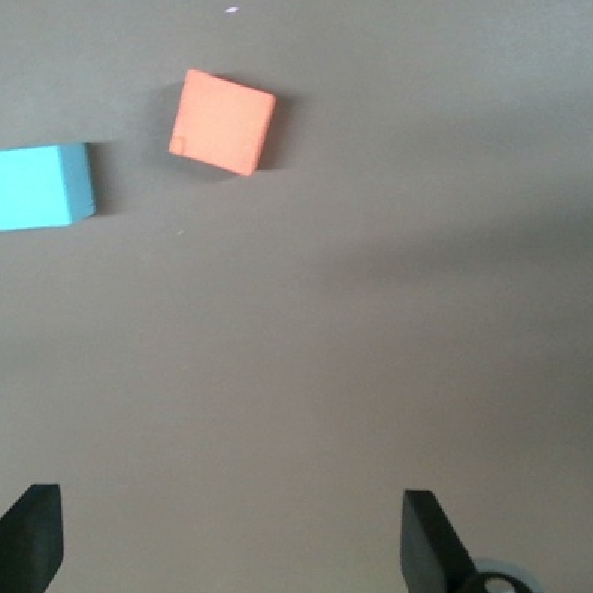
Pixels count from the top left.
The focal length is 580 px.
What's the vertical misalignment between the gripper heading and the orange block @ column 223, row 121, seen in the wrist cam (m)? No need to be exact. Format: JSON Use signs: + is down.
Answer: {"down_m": -0.17}
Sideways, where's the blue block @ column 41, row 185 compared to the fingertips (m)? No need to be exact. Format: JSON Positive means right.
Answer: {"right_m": -0.16}
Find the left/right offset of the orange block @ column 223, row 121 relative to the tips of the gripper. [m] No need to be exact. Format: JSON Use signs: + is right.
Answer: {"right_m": -0.02}
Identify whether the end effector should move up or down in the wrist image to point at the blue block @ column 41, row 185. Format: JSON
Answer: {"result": "up"}
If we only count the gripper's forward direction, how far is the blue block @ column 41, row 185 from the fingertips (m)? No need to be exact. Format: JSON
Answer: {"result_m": 0.28}
